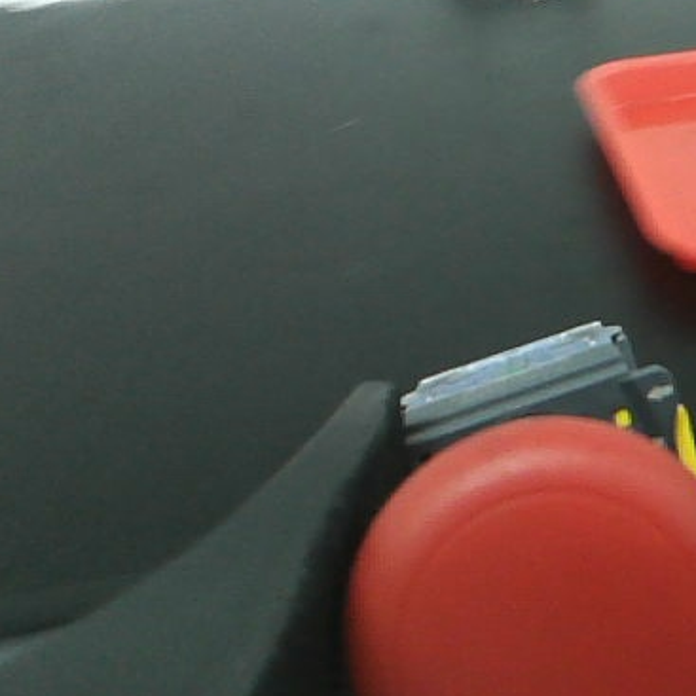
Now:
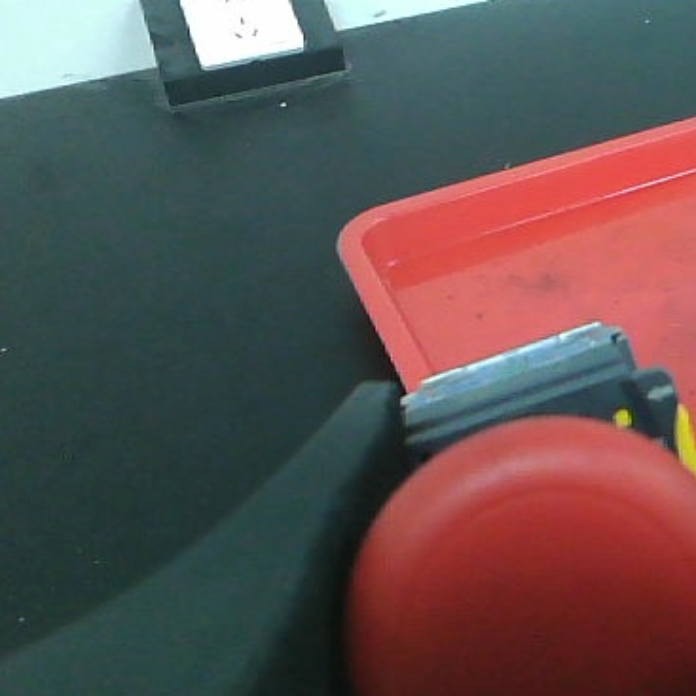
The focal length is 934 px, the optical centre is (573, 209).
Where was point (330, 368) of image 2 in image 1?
[567, 166]
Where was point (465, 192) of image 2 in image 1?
[684, 59]
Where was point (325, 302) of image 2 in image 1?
[567, 126]
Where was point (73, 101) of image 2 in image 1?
out of view
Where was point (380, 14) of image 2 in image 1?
out of view
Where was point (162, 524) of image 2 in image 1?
[447, 235]
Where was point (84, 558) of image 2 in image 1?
[396, 244]
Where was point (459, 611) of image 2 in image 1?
on the gripper
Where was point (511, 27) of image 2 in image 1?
out of view
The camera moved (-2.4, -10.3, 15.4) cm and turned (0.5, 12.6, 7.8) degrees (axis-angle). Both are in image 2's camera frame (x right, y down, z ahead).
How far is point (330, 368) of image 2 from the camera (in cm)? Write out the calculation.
Match in image 1: (567, 166)
Lens distortion: small
Corrected for the turn = (567, 166) rotated by (-0.5, -12.6, -7.8) degrees = (353, 189)
Shift in y = 189 - 368 = -179 px
Pixels from centre = 189 - 209 = -20 px
Depth = (focal length · move down - pixels from centre · move ahead) / shift = (934 · (-10.3) - (-20) · 15.4) / (-179) = (-9620.2 - (-308)) / (-179) = -9312.2 / (-179) = 52.0 cm
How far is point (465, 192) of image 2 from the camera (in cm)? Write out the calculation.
Match in image 1: (684, 59)
Lens distortion: small
Corrected for the turn = (684, 59) rotated by (-0.5, -12.6, -7.8) degrees = (458, 68)
Shift in y = 68 - 192 = -124 px
Pixels from centre = 68 - 209 = -141 px
Depth = (focal length · move down - pixels from centre · move ahead) / shift = (934 · (-10.3) - (-141) · 15.4) / (-124) = (-9620.2 - (-2171.4)) / (-124) = -7448.8 / (-124) = 60.1 cm
